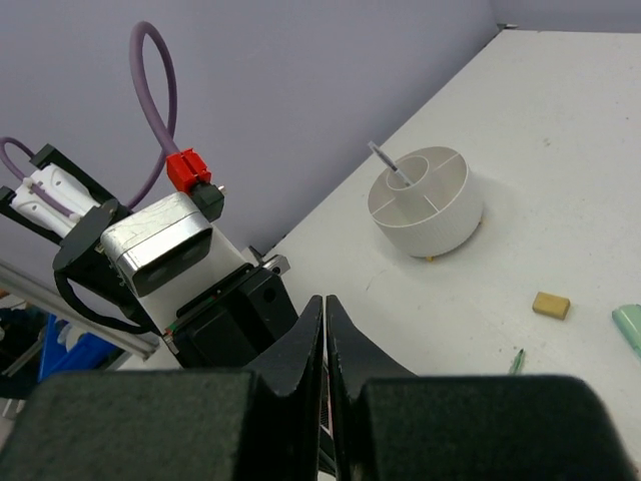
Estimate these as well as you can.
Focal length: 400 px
How far apart sideways are the gripper tips and the tan eraser at <548, 305>, and in what direction? Answer in m.
Answer: 0.245m right
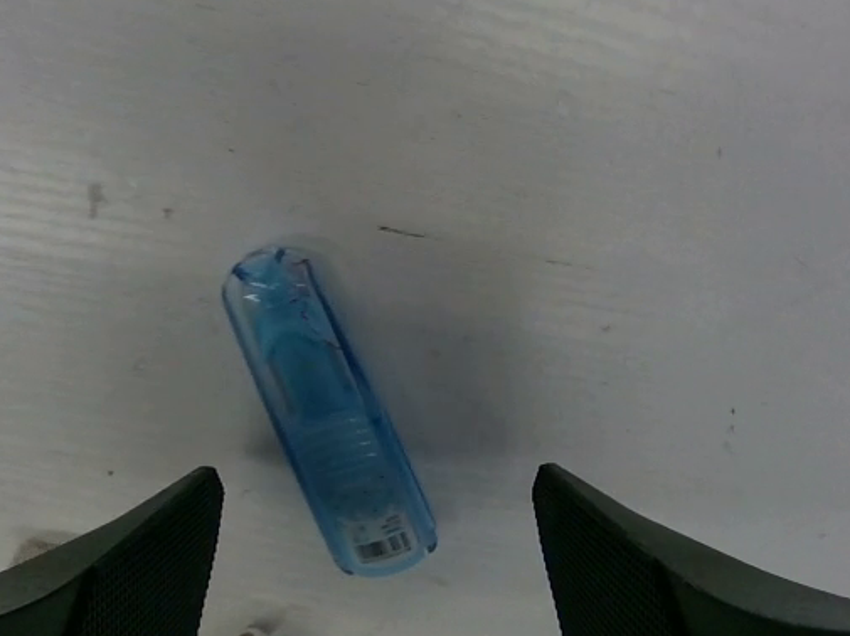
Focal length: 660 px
How far apart sideways are the gripper tips and the blue marker at <334, 429>, and in what direction? Answer in m.
Answer: 0.009m left
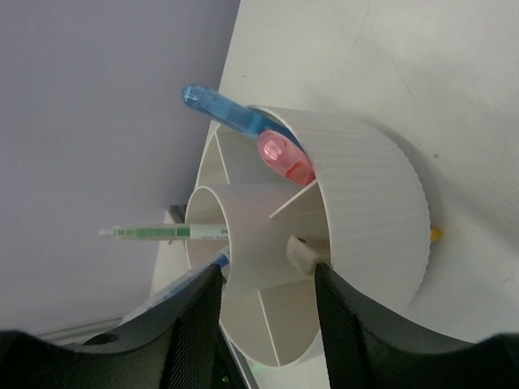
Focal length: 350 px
How far apart sideways are the gripper tips and the round white holder at <365, 202>, and in what direction? Answer in m.
Answer: 0.043m right
